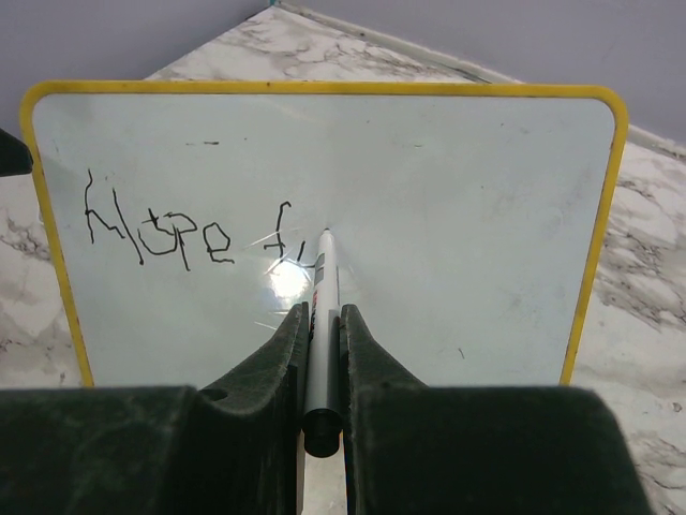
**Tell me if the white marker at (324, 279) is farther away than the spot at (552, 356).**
no

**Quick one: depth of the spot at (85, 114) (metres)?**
0.207 meters

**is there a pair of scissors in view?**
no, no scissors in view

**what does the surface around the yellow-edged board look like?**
white marble with grey veins

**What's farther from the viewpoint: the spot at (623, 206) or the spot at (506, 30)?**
the spot at (506, 30)

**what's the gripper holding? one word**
marker

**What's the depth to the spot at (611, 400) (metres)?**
0.303 meters

